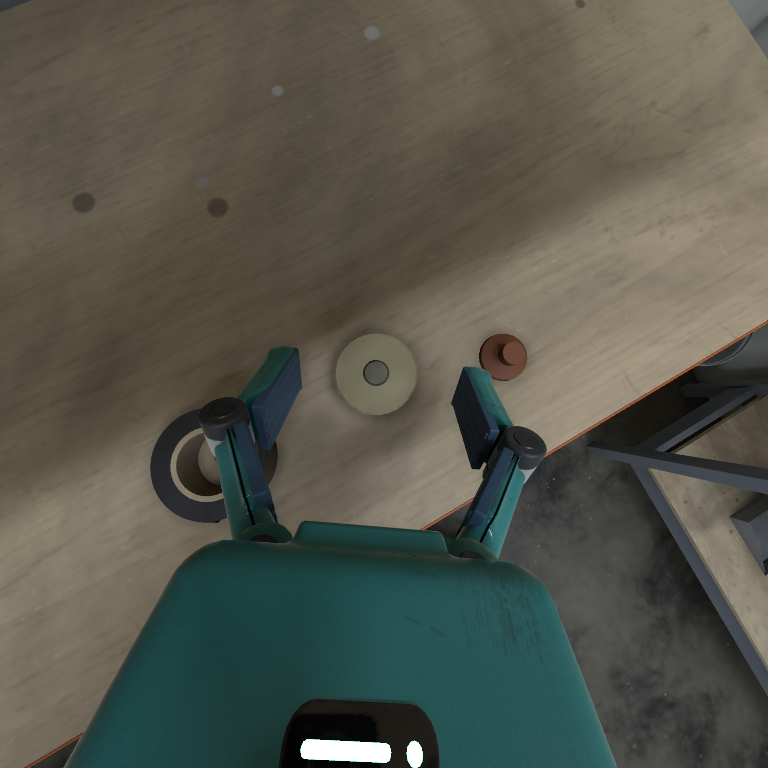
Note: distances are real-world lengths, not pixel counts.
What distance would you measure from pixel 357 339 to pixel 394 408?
4.8 cm

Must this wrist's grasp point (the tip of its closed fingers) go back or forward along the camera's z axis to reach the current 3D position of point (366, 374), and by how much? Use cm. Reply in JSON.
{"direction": "forward", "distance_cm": 2.7}

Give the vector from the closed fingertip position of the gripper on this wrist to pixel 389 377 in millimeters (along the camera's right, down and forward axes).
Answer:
(6, -4, 29)

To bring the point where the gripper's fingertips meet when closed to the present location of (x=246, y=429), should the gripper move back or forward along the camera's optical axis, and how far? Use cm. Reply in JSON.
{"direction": "back", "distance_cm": 4.8}

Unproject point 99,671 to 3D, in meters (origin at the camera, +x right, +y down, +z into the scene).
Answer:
(-0.164, 0.165, 0.157)

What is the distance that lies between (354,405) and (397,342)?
0.047 m

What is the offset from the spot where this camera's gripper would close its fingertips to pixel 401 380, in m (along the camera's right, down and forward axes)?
(0.013, -0.002, 0.029)

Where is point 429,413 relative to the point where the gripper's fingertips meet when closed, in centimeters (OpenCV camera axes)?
(3.2, 1.9, 4.1)

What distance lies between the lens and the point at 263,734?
0.109ft

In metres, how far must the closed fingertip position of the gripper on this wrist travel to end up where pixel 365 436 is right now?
0.051

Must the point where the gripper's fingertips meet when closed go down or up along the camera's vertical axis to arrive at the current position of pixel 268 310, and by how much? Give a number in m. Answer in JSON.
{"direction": "up", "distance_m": 0.048}

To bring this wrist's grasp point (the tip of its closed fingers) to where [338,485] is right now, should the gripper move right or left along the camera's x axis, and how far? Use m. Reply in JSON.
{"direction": "left", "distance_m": 0.026}

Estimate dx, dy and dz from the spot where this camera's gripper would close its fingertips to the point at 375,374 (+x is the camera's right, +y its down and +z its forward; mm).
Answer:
(-3, -5, 27)

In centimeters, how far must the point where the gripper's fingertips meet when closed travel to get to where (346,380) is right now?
3.4

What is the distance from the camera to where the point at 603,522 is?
1.125m

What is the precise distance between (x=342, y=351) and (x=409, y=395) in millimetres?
49

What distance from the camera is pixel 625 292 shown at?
190 millimetres

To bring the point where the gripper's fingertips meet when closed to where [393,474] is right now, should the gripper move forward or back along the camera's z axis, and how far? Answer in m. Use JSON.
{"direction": "forward", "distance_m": 0.036}

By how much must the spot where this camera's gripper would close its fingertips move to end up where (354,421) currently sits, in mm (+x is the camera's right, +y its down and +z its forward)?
(-16, 24, 38)

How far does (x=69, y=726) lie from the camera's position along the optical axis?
15.4 cm
